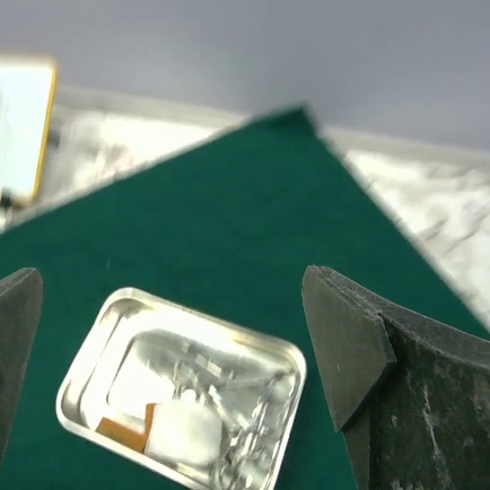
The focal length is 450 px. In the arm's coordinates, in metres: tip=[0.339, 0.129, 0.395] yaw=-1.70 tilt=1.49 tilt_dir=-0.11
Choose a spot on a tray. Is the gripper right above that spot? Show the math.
Tray: at (152, 351)
Spot straight below the gripper: (240, 442)
Gap right in the image ≈ -0.097 m
Gap up in the image ≈ 0.104 m
Image right, in the arm's axes = (cos(yaw), sin(yaw)) = (cos(-1.70), sin(-1.70)) = (-0.129, -0.992)
Image up, in the arm's axes = (-sin(yaw), cos(yaw)) = (0.992, -0.129)
Move = gap right × image right + gap up × image up = -0.097 × (-0.129, -0.992) + 0.104 × (0.992, -0.129) = (0.116, 0.083) m
Goal = tip + move = (0.339, 0.129) + (0.116, 0.083) = (0.455, 0.212) m
Length of the move = √(0.116² + 0.083²) = 0.143 m
Lined up (within 0.02 m)? 0.143 ≥ 0.02, so no
